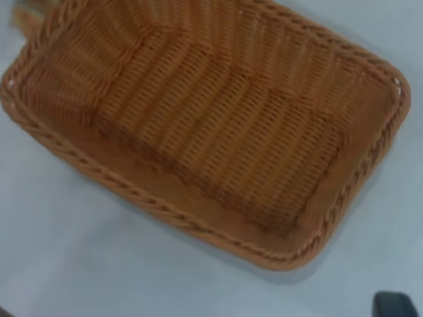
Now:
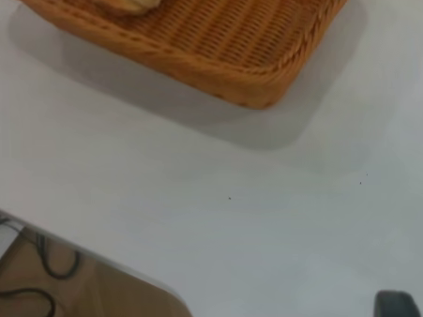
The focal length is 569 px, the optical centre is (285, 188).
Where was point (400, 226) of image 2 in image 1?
out of view
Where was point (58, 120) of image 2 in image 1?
[91, 239]
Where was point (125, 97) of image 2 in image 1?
[155, 218]
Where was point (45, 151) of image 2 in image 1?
[78, 272]
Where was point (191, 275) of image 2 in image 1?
out of view
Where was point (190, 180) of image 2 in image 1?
out of view
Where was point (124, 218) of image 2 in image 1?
out of view
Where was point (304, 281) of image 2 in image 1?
out of view
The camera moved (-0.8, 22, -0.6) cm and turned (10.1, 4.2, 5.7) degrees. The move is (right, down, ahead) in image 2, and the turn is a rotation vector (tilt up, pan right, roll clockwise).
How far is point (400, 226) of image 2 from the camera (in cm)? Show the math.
Same point in image 1: out of view, so can't triangulate
Estimated depth ≈ 46.7 cm
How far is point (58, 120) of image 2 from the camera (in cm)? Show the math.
Same point in image 1: (91, 239)
Lens distortion: small
Corrected for the turn = (91, 239) rotated by (-10.1, -4.2, -5.7) degrees = (47, 369)
Parallax in y = 369 − 120 = 249 px
Pixels from centre = 369 − 188 = 181 px
Depth = (focal length × move down − pixels from centre × move ahead) / parallax = (569 × 22 − 181 × (-0.6)) / 249 = (12518 − (-108.6)) / 249 = 12626.6 / 249 = 50.7 cm
